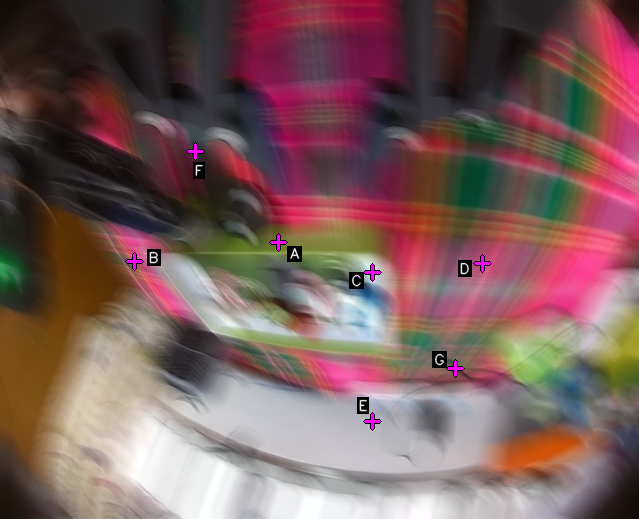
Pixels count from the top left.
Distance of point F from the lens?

0.166 m.

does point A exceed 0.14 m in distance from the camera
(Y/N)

Y.

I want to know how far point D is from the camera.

0.171 m.

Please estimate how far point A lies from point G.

0.321 m.

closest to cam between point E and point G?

Point G.

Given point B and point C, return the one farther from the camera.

Point B.

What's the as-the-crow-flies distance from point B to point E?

0.645 m.

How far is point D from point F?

0.249 m.

